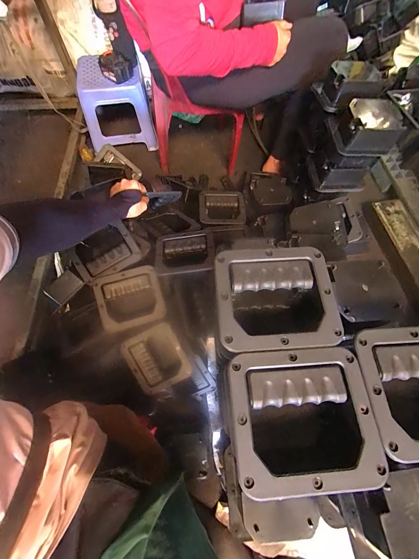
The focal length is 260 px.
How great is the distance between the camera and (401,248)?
37.85 inches

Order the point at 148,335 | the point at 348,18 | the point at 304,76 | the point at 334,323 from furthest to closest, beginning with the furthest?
the point at 348,18
the point at 304,76
the point at 148,335
the point at 334,323

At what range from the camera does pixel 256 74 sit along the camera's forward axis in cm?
74.2

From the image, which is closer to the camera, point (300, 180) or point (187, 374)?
point (187, 374)

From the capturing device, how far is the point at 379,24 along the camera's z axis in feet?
3.873

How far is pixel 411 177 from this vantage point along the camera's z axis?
107.1 cm

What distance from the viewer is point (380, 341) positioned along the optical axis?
302mm

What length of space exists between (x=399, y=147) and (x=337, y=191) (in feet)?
2.153

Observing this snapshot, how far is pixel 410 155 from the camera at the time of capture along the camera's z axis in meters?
1.080

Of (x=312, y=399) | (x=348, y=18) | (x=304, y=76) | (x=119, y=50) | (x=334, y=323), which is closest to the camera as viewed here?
(x=312, y=399)

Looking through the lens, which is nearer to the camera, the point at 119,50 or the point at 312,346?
the point at 312,346

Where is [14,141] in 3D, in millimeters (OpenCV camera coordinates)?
(-995, -706, 1306)

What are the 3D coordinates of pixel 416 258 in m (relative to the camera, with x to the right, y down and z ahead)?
(0.764, -0.079, 0.944)

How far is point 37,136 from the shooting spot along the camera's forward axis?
133.3 centimetres

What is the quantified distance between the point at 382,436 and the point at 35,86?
173.4cm

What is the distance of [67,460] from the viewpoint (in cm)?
35.1

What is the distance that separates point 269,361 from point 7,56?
5.202ft

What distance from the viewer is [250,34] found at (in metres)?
0.648

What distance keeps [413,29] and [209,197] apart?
1419 mm

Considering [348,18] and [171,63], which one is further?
[348,18]

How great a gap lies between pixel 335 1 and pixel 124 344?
191.7 centimetres

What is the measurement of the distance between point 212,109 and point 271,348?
2.785 feet

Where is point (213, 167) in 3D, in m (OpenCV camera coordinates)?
(0.019, -0.555, 1.272)
